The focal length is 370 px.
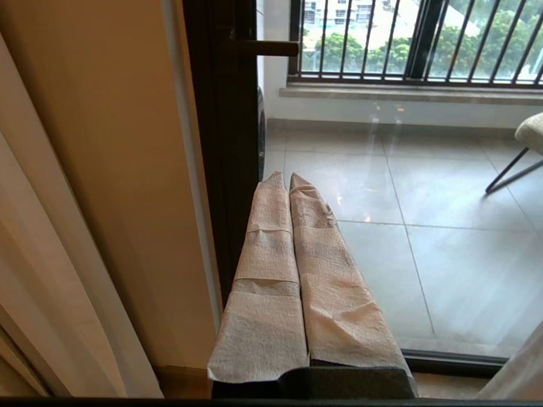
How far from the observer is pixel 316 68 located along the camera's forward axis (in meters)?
1.96

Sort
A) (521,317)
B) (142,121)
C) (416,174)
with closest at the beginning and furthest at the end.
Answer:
(142,121), (521,317), (416,174)

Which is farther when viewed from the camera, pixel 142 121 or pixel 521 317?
pixel 521 317

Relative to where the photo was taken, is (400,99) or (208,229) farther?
(400,99)

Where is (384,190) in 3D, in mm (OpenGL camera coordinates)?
(509, 54, -1693)

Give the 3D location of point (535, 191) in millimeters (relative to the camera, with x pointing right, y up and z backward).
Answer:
(1159, 53, -1656)

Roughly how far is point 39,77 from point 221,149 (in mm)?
298

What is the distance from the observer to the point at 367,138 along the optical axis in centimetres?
193.3

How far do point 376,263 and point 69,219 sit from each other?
1.16m

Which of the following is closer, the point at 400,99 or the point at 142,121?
the point at 142,121

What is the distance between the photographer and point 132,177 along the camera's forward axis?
0.60m

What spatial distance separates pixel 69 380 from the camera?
0.72 meters

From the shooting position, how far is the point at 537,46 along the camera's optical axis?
176.3cm

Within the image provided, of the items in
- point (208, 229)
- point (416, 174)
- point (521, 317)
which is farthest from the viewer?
point (416, 174)

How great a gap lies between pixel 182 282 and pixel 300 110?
55.38 inches

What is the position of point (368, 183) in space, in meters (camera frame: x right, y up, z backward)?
(0.446, 0.086, -1.724)

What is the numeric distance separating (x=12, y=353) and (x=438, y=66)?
6.721 feet

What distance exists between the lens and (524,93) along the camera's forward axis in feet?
5.97

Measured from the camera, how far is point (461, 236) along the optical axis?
4.957 feet

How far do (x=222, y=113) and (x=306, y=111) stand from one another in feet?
4.66

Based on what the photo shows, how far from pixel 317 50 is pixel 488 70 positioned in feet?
2.78

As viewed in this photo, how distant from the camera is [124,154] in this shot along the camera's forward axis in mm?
574

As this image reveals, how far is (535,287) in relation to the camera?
1331 mm
